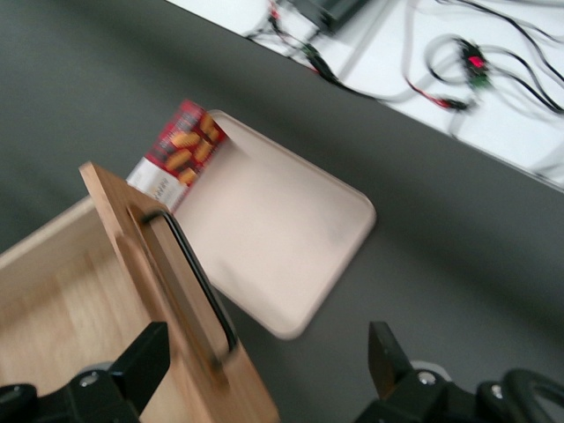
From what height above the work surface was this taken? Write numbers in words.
Five hundred sixty-eight millimetres

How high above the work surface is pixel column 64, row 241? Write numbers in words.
Two hundred ninety-one millimetres

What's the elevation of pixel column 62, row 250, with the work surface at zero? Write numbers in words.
Two hundred eighty-two millimetres

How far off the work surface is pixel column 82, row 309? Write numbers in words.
Two hundred fifty-nine millimetres

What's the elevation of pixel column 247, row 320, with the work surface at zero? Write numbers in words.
Zero millimetres

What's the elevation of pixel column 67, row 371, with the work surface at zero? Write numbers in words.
Two hundred fifty-nine millimetres

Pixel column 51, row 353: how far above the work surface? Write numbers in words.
Two hundred fifty-seven millimetres

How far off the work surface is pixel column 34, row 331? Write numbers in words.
Two hundred fifty-five millimetres

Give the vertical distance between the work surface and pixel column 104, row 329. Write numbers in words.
Two hundred sixty-one millimetres

